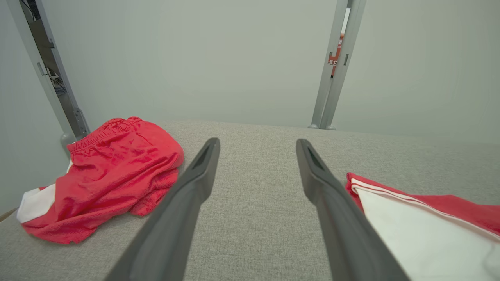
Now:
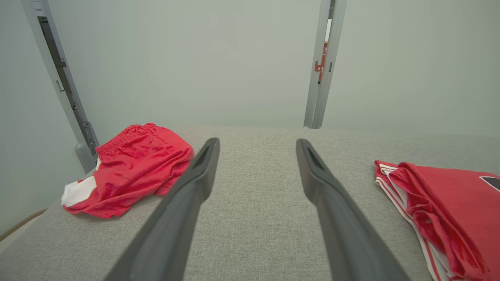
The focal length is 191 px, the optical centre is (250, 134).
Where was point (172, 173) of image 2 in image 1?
[151, 187]
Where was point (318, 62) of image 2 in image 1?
[332, 54]
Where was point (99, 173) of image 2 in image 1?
[62, 181]
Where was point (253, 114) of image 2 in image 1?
[257, 109]
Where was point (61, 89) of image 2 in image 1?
[44, 73]
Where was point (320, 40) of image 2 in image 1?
[335, 31]
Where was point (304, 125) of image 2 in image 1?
[312, 122]
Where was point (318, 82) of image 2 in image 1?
[331, 77]
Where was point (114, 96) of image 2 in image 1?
[106, 82]
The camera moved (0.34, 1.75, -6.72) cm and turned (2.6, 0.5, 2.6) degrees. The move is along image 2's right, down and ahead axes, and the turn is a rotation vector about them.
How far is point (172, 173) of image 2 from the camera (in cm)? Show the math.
Same point in image 1: (151, 187)
Lens distortion: small
Without the rotation = (151, 187) rotated by (-2.6, -0.5, -2.6) degrees = (150, 201)
Shift in y = 201 - 173 = 28 px
Pixels from centre = 201 - 134 = 67 px
Depth = (focal length × move down - pixels from centre × move ahead) / shift = (191 × 1.75 - 67 × (-6.72)) / 28 = (334.25 - (-450.24)) / 28 = 784.49 / 28 = 28.0 cm
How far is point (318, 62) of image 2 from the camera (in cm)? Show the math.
Same point in image 1: (332, 54)
Lens distortion: small
Without the rotation = (332, 54) rotated by (-2.6, -0.5, -2.6) degrees = (325, 61)
Shift in x = 325 - 318 = 7 px, too small to triangulate
Estimated depth ≈ 69.1 cm
